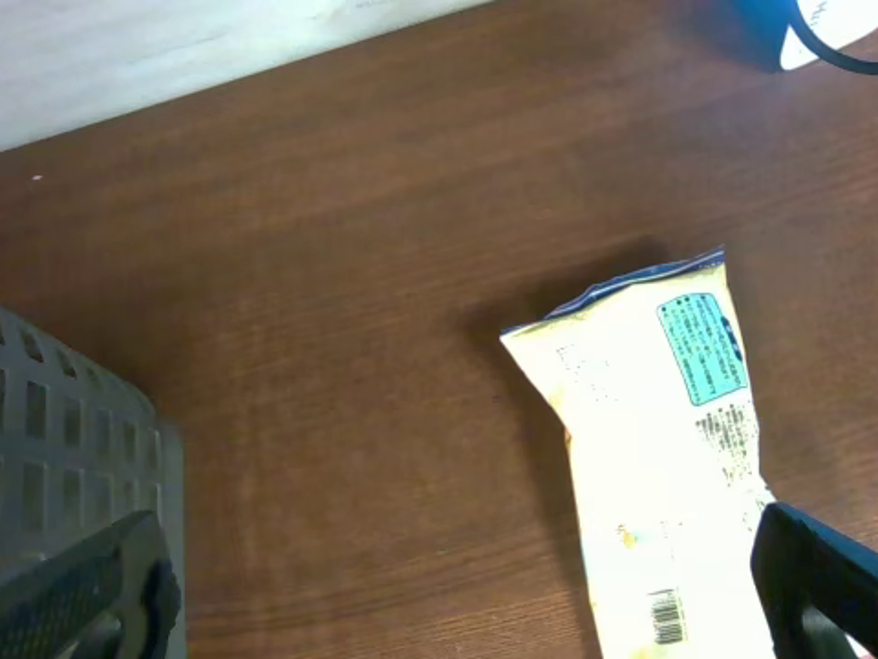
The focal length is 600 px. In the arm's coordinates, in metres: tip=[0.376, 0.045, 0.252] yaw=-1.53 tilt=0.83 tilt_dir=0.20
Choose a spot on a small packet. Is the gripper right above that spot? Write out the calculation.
Small packet: at (631, 359)
Where the gripper would land: (534, 550)
Gap right in the picture ≈ 0.057 m
Gap up in the picture ≈ 0.099 m
Picture right, in the arm's axes = (cos(yaw), sin(yaw)) = (cos(-1.53), sin(-1.53)) = (0.041, -0.999)
Picture up, in the arm's axes = (-sin(yaw), cos(yaw)) = (0.999, 0.041)
Move = gap right * picture right + gap up * picture up = 0.057 * (0.041, -0.999) + 0.099 * (0.999, 0.041) = (0.101, -0.053) m
New position = tip + move = (0.376, 0.045) + (0.101, -0.053) = (0.477, -0.008) m
Distance to move = sqrt(0.101^2 + (-0.053)^2) = 0.114 m
Lined up (within 0.02 m)? 0.114 >= 0.02, so no
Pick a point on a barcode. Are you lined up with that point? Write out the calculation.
Barcode: at (668, 604)
Where the gripper would land: (534, 550)
Gap right in the picture ≈ 0.069 m
Gap up in the picture ≈ -0.026 m
Picture right, in the arm's axes = (cos(yaw), sin(yaw)) = (cos(-1.53), sin(-1.53)) = (0.041, -0.999)
Picture up, in the arm's axes = (-sin(yaw), cos(yaw)) = (0.999, 0.041)
Move = gap right * picture right + gap up * picture up = 0.069 * (0.041, -0.999) + (-0.026) * (0.999, 0.041) = (-0.023, -0.070) m
New position = tip + move = (0.376, 0.045) + (-0.023, -0.070) = (0.353, -0.025) m
Distance to move = sqrt((-0.023)^2 + (-0.070)^2) = 0.074 m
Lined up (within 0.02 m)? 0.074 >= 0.02, so no
